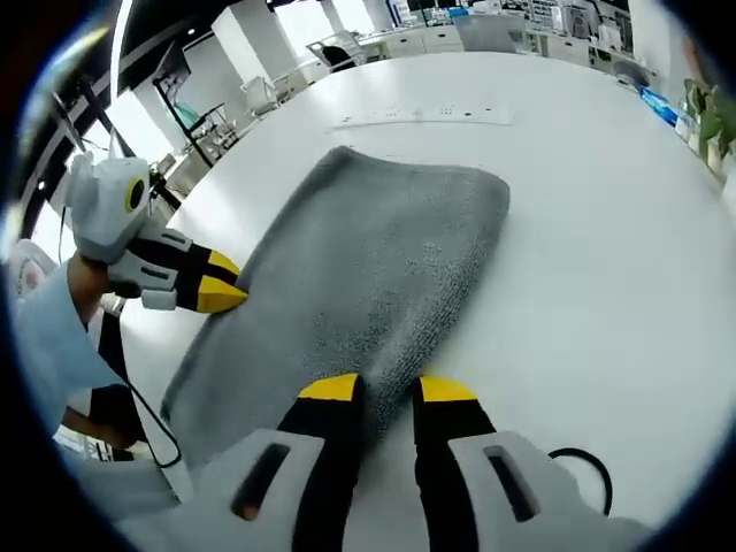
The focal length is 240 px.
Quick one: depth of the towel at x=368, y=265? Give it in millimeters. about 146 millimeters
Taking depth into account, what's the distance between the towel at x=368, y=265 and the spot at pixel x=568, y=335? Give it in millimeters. about 130 millimeters
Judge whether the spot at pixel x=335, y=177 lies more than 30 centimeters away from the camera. no
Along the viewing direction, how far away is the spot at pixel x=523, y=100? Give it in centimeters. about 24.9 centimeters
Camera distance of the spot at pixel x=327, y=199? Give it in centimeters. about 19.7 centimeters
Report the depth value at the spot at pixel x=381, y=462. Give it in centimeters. about 10.1 centimeters
